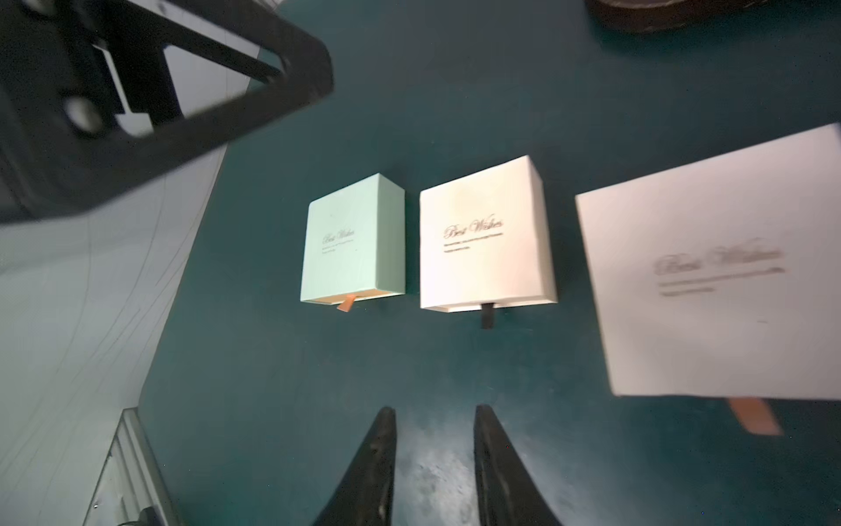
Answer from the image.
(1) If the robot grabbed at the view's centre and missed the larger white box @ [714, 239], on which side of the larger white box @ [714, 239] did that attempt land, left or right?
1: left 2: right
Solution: 1
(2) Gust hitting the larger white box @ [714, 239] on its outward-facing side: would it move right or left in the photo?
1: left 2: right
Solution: 1
